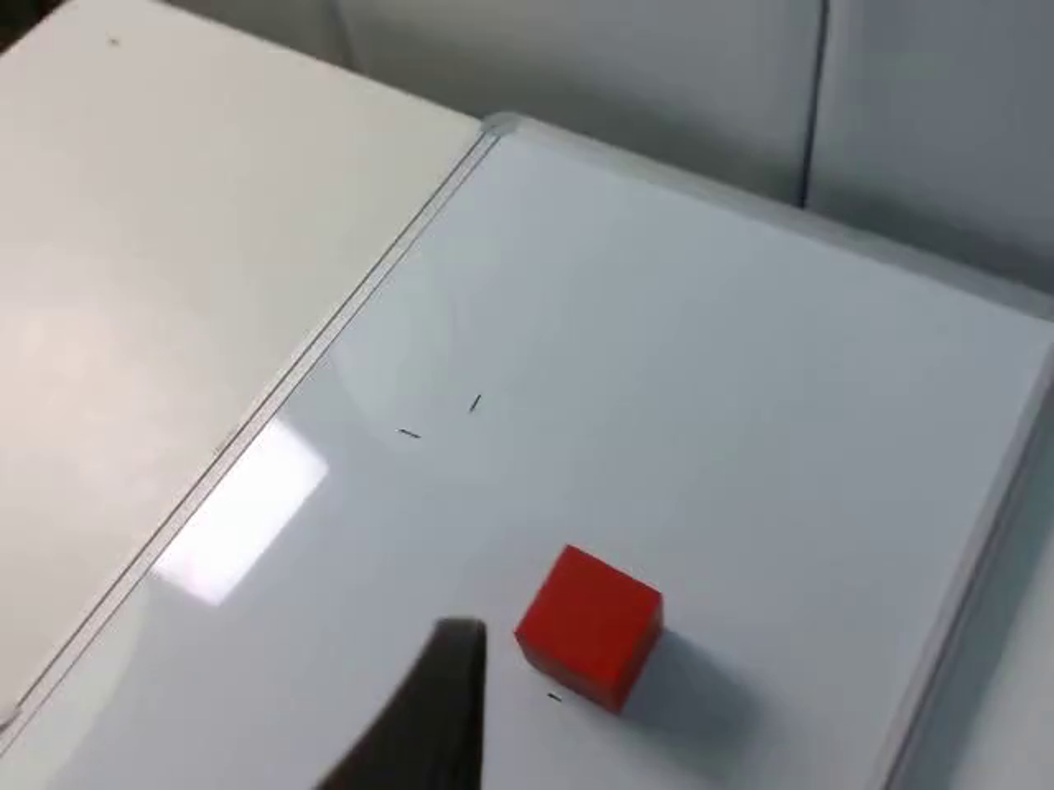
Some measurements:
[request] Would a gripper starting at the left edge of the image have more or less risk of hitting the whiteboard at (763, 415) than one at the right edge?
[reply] Less
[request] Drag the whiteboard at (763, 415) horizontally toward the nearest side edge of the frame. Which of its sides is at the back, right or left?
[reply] Left
